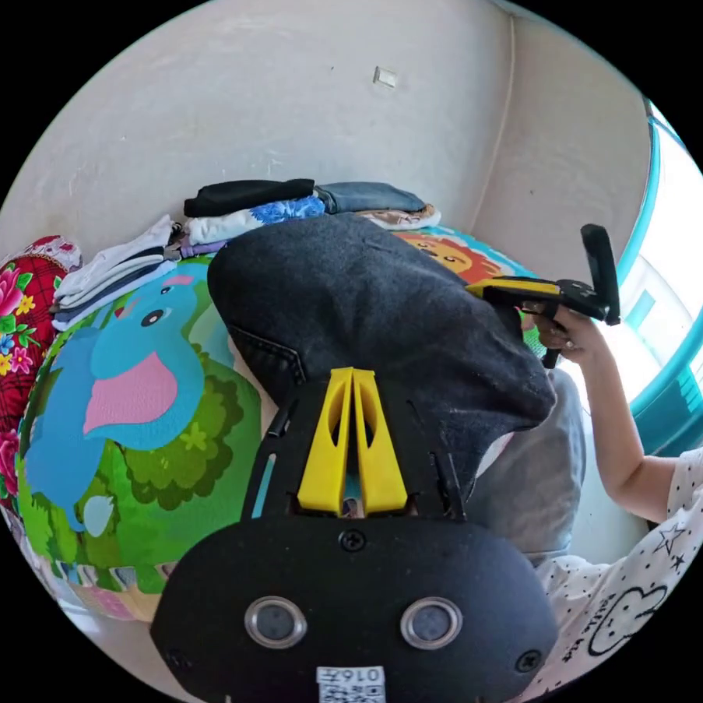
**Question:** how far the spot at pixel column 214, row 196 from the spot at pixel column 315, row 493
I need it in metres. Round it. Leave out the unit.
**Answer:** 0.83

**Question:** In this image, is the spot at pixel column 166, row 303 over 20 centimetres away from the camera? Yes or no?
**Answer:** yes

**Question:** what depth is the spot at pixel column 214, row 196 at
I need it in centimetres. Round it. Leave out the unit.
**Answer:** 52

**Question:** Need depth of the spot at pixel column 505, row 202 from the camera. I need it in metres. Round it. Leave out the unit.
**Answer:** 1.30

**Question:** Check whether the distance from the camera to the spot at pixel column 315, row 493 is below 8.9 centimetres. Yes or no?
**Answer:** yes

